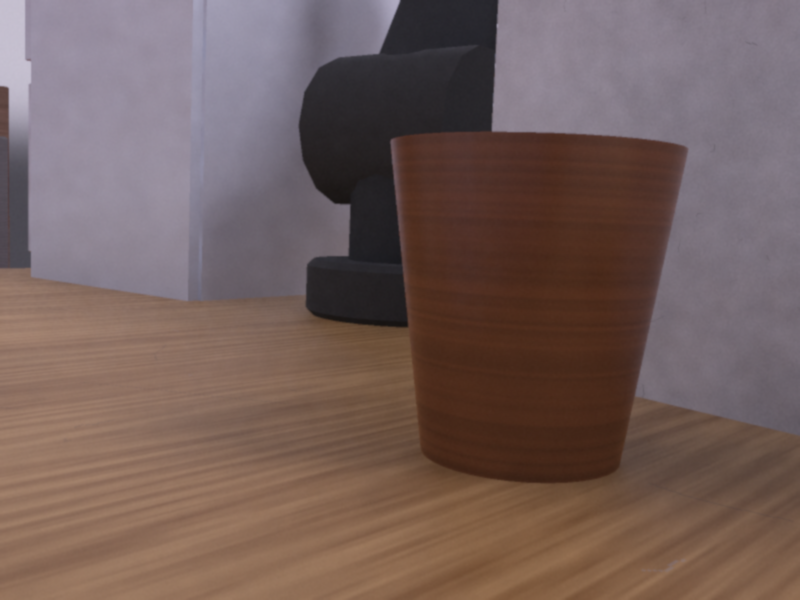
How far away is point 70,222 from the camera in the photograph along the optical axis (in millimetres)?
682

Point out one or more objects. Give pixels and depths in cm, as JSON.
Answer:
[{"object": "cup", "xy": [531, 293], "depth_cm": 20.0}]

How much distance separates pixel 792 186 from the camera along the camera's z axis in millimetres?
272

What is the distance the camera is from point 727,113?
290 millimetres

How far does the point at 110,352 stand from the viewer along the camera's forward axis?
37.2 cm

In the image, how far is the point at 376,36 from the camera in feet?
2.314

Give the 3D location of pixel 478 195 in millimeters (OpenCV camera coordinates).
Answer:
(18, -24, 199)

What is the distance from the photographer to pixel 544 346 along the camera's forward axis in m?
0.203

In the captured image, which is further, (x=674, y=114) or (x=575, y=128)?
(x=575, y=128)

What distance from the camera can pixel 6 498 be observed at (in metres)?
0.185

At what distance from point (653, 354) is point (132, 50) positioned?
1.507 feet

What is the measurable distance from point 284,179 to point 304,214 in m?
0.033

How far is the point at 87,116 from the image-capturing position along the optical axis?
659 mm

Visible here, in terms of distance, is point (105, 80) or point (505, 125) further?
point (105, 80)

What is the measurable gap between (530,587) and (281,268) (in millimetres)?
516

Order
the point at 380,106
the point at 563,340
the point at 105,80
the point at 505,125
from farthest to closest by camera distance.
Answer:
the point at 105,80 > the point at 380,106 > the point at 505,125 > the point at 563,340

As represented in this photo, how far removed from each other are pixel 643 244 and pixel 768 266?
9.6 centimetres

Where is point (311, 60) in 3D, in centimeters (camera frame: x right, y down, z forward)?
(-6.7, -18.1, 65.2)
